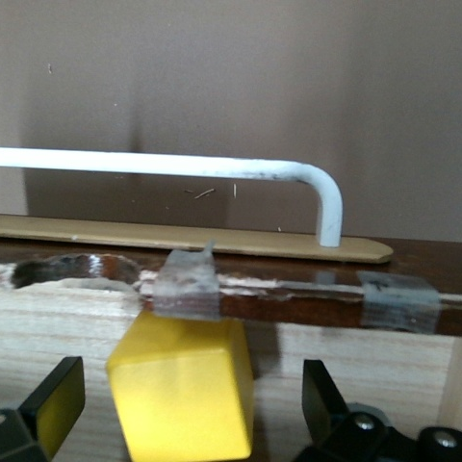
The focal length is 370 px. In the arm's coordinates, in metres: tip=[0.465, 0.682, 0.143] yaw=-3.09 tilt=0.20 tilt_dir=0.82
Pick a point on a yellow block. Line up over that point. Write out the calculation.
Yellow block: at (179, 372)
Going straight down, the gripper lands at: (197, 368)
Offset right in the picture: about -0.001 m
Offset up in the picture: about 0.012 m
Picture right, in the arm's axes = (cos(yaw), sin(yaw)) = (cos(-3.09), sin(-3.09)) = (-0.999, -0.052)
Picture up, in the arm's axes = (-sin(yaw), cos(yaw)) = (0.052, -0.999)
Move = offset right * picture right + offset up * picture up = -0.001 * (-0.999, -0.052) + 0.012 * (0.052, -0.999) = (0.002, -0.012) m
Target = tip + move = (0.465, 0.682) + (0.002, -0.012) = (0.467, 0.670) m
Length of the move = sqrt(0.002^2 + (-0.012)^2) = 0.012 m
Lined up before the move (within 0.02 m)? 0.012 < 0.02, so yes
